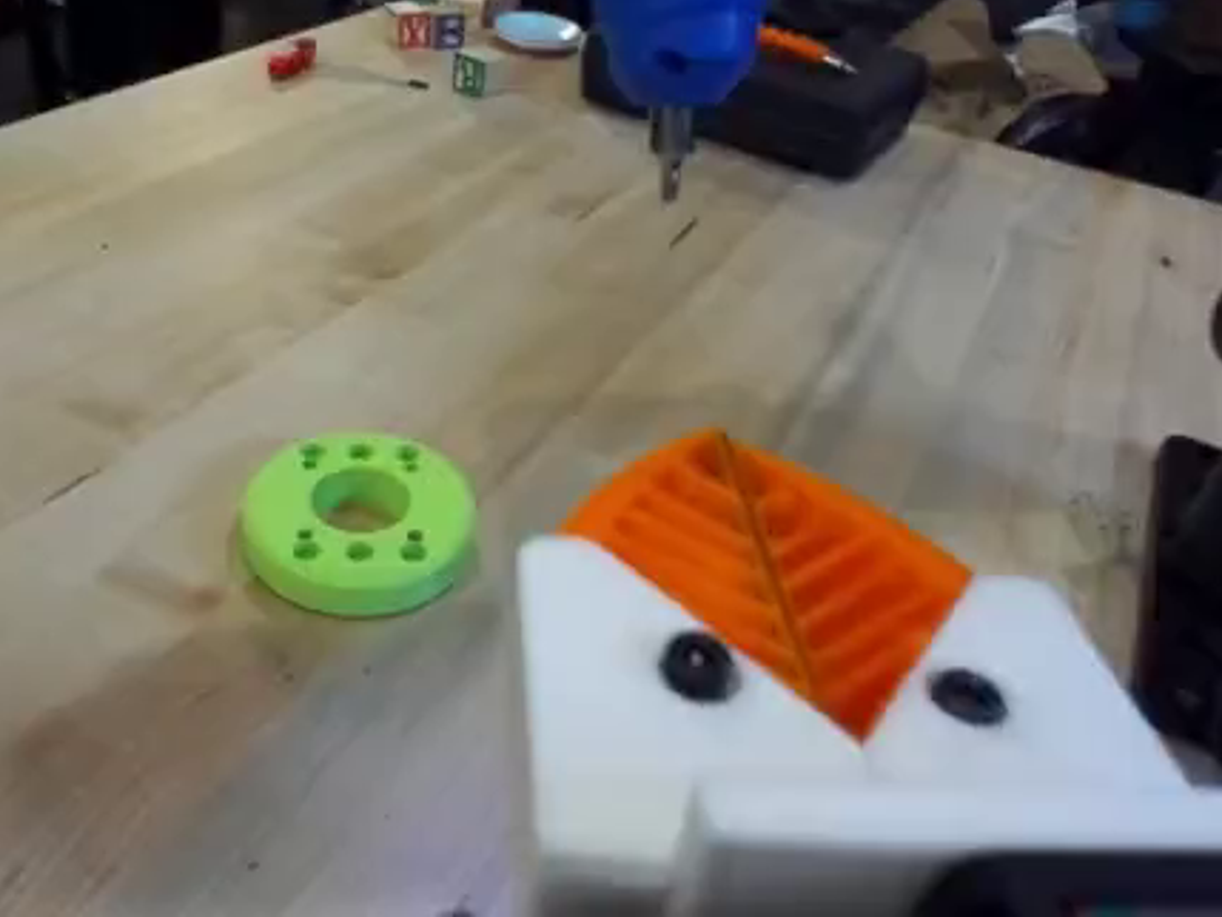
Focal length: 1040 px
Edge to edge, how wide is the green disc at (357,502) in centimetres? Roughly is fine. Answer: 9 centimeters
